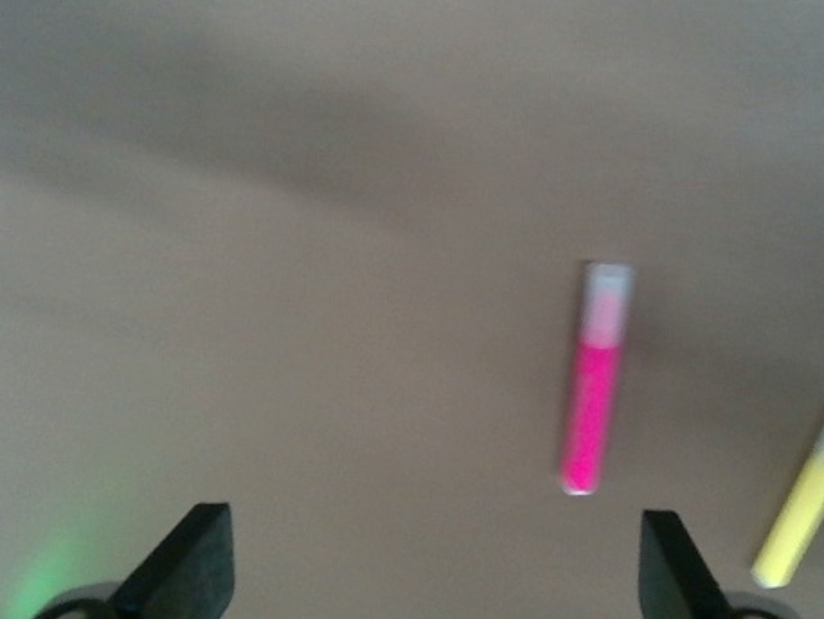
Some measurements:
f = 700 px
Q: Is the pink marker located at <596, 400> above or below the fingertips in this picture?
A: above
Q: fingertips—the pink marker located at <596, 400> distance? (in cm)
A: 16.5 cm
